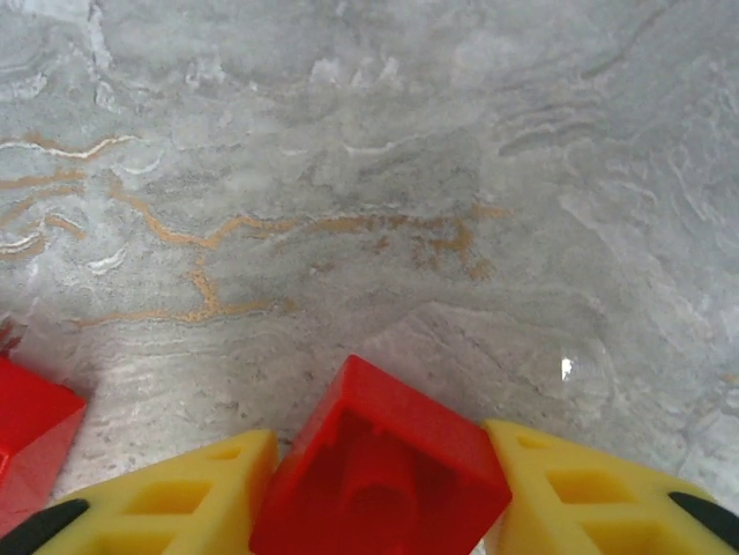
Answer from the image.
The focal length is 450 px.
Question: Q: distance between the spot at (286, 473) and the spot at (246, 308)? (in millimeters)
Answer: About 33 mm.

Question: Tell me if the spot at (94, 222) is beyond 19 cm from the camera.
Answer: no

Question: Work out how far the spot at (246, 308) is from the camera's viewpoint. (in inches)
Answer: Depth: 3.6 in.

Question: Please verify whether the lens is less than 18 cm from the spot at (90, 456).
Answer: yes

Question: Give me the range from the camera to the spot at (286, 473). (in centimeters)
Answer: Depth: 7.7 cm.

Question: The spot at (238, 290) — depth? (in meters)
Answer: That's 0.091 m.

